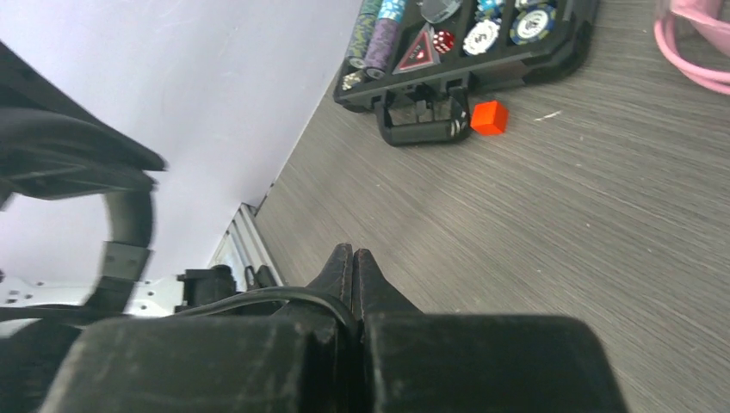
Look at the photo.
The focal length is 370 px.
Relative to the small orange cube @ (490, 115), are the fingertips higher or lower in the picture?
Lower

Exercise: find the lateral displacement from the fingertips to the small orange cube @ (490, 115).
Right by 13.3 cm

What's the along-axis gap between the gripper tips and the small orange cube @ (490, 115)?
About 22.7 cm

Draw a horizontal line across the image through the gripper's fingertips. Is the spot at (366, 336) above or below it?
Below

